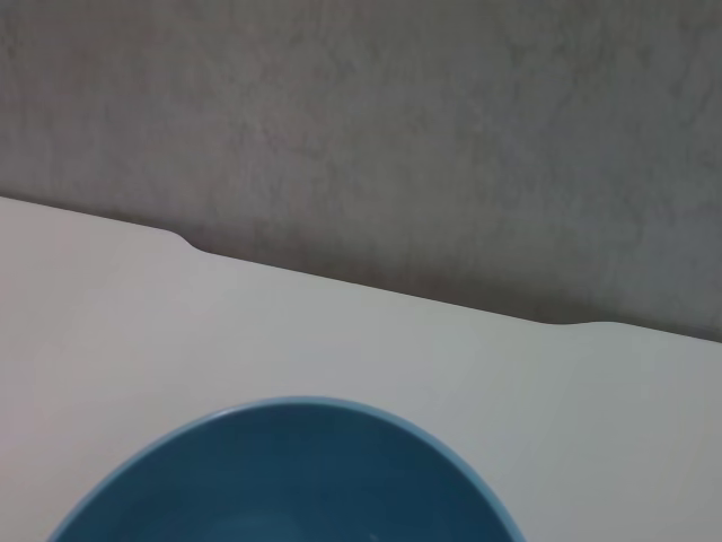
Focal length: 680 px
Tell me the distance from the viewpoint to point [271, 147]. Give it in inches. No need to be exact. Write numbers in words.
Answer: twenty-four inches
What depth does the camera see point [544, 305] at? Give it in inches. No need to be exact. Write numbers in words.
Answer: twenty-three inches
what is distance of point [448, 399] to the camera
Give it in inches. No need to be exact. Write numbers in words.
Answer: eighteen inches
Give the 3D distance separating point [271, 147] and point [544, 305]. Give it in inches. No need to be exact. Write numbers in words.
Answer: eleven inches
